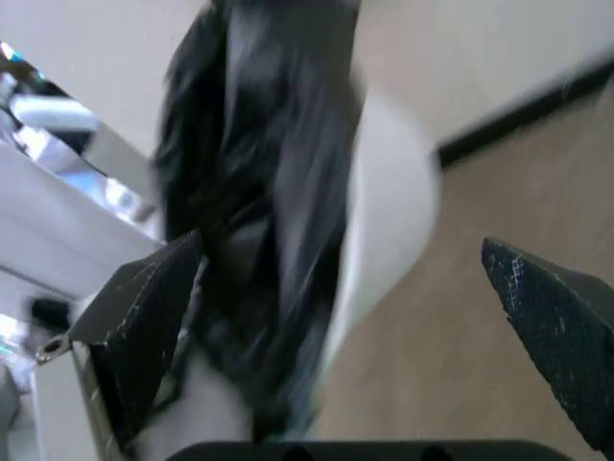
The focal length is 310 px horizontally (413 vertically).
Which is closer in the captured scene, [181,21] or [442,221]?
[181,21]

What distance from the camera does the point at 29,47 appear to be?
600 mm

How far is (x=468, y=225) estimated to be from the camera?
0.590 m

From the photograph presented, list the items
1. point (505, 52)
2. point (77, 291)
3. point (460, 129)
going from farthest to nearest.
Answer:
point (77, 291)
point (460, 129)
point (505, 52)

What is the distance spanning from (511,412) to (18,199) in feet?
4.547

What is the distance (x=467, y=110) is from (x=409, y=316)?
0.300 m

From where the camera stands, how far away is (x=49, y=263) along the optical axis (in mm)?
1044

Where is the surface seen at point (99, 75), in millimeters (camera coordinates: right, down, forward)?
(-409, -233, 617)

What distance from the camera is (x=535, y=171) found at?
1.783 feet

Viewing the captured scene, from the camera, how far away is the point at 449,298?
56.3cm

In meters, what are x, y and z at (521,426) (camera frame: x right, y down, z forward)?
(0.303, 0.204, 0.427)

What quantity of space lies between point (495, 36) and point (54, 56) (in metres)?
0.787

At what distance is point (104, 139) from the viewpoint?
3.290 feet

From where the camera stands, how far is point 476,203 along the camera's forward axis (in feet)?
1.953

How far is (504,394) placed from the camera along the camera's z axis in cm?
45.4

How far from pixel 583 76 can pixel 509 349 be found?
0.338 m

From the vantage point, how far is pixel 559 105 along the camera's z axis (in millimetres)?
517

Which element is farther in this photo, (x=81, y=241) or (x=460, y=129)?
(x=81, y=241)

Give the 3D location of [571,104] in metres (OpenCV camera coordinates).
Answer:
(0.448, -0.159, 0.515)

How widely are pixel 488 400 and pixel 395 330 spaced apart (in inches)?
7.13

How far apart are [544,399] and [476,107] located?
1.170 ft

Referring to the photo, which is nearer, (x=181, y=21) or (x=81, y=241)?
(x=181, y=21)

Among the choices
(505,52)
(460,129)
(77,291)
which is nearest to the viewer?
(505,52)
